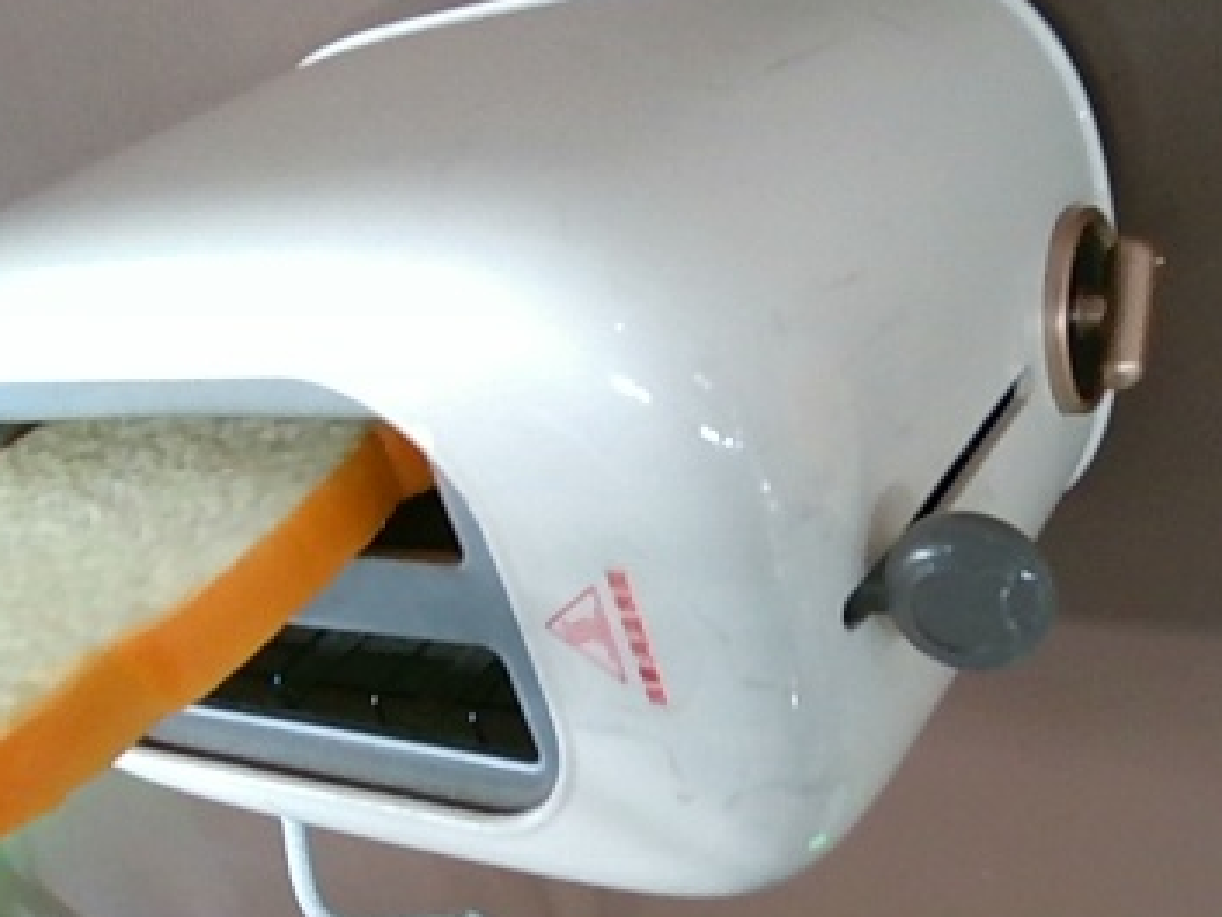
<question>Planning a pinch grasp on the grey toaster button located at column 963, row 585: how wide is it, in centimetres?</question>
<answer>2.4</answer>
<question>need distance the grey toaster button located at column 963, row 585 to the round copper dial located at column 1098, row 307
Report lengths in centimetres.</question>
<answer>10.4</answer>
